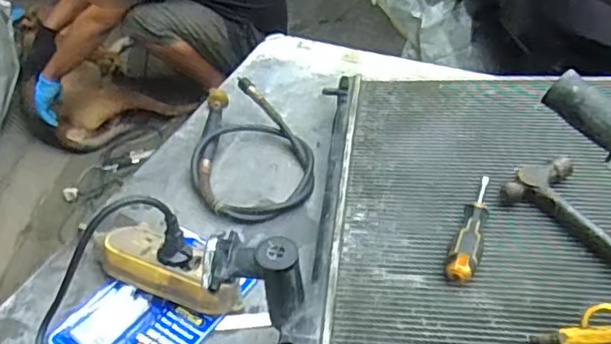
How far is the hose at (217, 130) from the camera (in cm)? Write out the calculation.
Edge pixels: (246, 77), (246, 222)
True size across the line of sight ≈ 19.0 cm
Size in pixels = 222 − 77 = 145 px
Focal length ≈ 630 px
Distance = focal length × true size ÷ size in pixels = 630 × 19.0 ÷ 145 = 82.6 cm
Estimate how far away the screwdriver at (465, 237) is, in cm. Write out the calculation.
Edge pixels: (489, 178), (450, 280)
True size across the line of sight ≈ 10.9 cm
Size in pixels = √((489 − 450)² + (280 − 178)²) = 109 px
Distance = focal length × true size ÷ size in pixels = 630 × 10.9 ÷ 109 = 63.0 cm
